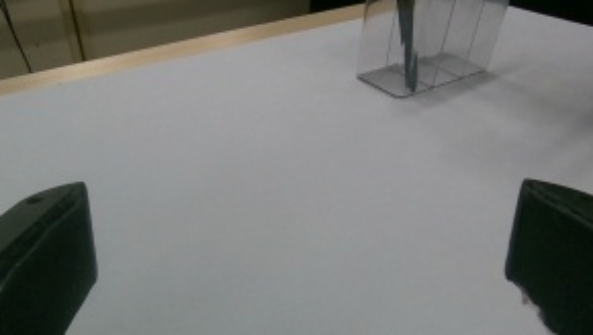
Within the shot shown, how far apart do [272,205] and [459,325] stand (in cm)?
11.7

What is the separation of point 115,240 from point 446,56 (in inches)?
12.41

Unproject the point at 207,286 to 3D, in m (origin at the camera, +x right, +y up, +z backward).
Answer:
(-0.044, -0.059, -0.214)

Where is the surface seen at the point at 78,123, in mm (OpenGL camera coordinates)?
(-171, 34, -333)

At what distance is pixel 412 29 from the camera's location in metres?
0.361

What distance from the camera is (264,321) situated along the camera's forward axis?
201 millimetres

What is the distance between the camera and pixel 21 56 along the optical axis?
4.224ft

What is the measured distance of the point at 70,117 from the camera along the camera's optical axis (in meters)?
0.340

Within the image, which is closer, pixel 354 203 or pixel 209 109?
pixel 354 203

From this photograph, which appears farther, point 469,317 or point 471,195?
point 471,195

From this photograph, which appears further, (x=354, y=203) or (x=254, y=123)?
(x=254, y=123)

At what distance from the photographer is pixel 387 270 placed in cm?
23.2

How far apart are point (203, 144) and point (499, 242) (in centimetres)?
19.9

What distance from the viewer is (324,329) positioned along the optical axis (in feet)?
0.657

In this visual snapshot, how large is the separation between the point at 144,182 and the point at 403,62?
234mm

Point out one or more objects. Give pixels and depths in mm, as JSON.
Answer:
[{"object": "holder", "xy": [436, 25], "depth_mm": 372}]

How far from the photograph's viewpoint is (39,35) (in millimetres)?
1304

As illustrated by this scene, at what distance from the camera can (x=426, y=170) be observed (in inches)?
12.13
